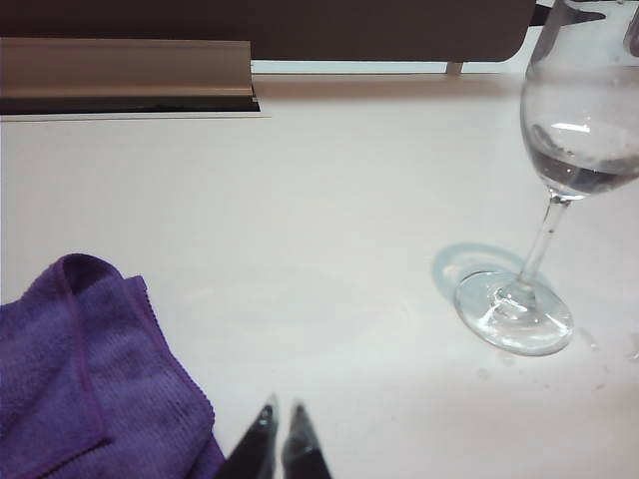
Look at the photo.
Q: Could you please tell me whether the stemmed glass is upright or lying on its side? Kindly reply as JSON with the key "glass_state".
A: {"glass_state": "upright"}
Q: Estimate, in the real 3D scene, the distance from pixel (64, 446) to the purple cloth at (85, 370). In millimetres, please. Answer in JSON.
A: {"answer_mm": 40}
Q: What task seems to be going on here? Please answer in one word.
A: Cleaning
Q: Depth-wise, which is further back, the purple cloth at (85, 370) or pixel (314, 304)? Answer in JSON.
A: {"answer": "pixel (314, 304)"}
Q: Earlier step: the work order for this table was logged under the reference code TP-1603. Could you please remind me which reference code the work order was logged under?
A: Reference code TP-1603
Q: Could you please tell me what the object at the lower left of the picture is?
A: It is a purple cloth.
